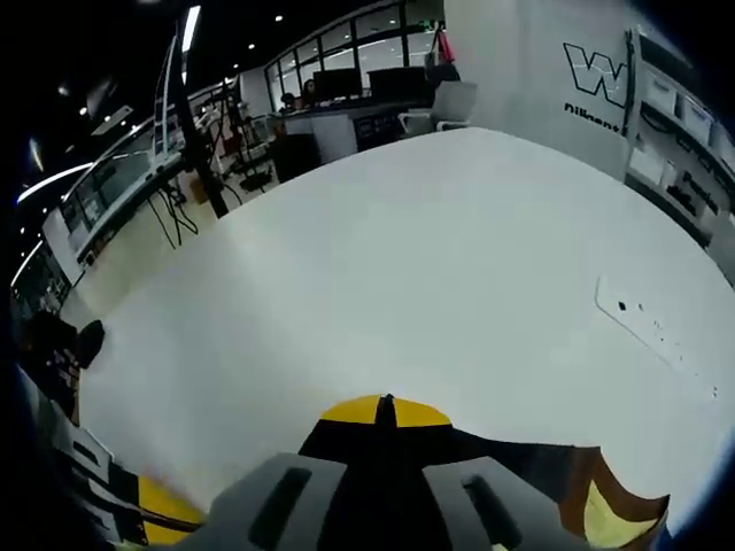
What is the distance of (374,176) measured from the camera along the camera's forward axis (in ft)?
1.11

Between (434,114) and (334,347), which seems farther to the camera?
(434,114)

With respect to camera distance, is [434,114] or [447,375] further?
[434,114]

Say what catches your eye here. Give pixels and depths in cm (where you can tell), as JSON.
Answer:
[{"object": "table", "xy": [435, 253], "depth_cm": 20.4}, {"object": "flat white panel", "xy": [655, 333]}]

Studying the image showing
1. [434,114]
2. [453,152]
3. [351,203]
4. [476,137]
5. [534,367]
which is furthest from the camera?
[434,114]

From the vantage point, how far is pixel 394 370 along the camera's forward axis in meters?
0.14

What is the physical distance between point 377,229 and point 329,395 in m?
0.16

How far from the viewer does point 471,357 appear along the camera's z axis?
0.14m

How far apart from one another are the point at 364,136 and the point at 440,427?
6.395 ft

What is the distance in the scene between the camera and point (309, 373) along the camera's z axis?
0.456 ft

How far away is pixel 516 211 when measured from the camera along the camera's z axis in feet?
0.81

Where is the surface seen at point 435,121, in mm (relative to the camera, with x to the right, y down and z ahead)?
(446, -1347, 1592)

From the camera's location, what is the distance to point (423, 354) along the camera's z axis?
0.466 feet

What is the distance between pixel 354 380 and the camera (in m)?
0.13

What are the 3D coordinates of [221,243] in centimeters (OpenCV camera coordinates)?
(-20.6, -5.6, 26.0)

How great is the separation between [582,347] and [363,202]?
0.882 ft

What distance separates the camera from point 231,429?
111mm

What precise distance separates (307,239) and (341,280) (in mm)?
77
